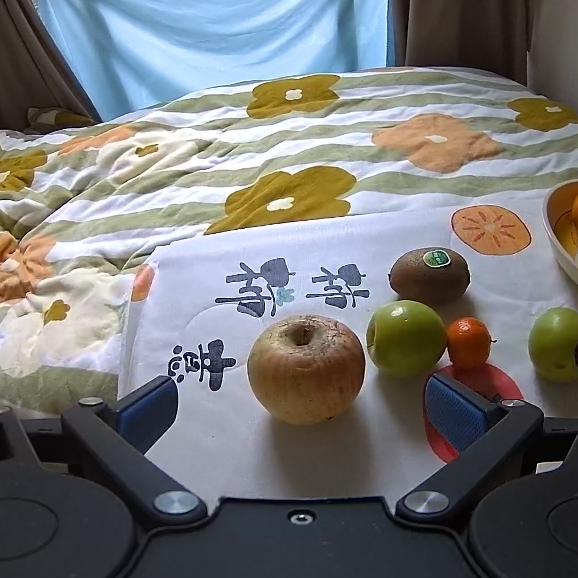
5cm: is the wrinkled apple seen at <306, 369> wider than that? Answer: yep
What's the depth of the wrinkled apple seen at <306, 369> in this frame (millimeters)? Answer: 238mm
